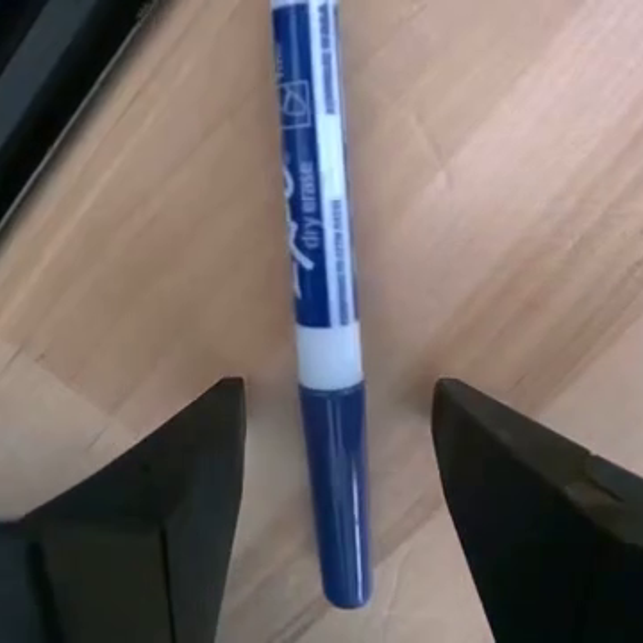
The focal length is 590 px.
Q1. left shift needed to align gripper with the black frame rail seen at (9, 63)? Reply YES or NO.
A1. YES.

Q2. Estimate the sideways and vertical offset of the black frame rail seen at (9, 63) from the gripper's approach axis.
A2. Left 5.5 cm, up 6.2 cm.

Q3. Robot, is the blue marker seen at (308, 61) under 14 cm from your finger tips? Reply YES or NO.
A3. YES.

